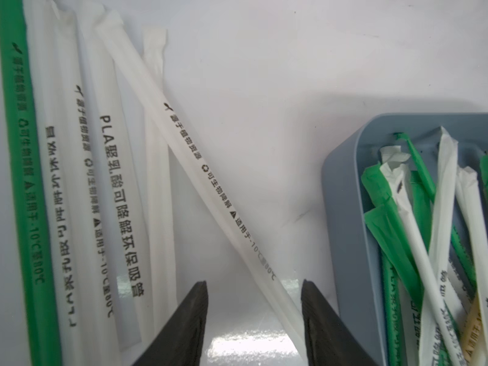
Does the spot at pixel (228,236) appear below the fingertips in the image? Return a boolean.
False.

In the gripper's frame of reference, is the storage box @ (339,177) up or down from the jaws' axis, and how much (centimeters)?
You'd move 4 cm up.

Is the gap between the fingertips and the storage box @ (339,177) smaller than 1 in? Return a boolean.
false

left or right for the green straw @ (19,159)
Confirmed: left.

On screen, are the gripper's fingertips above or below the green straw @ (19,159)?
The gripper's fingertips appear below the green straw @ (19,159) in the image.

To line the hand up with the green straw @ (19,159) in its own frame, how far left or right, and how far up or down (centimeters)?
You'd move 12 cm left and 5 cm up.

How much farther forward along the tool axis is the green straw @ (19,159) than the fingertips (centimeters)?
That'd be 3 cm.

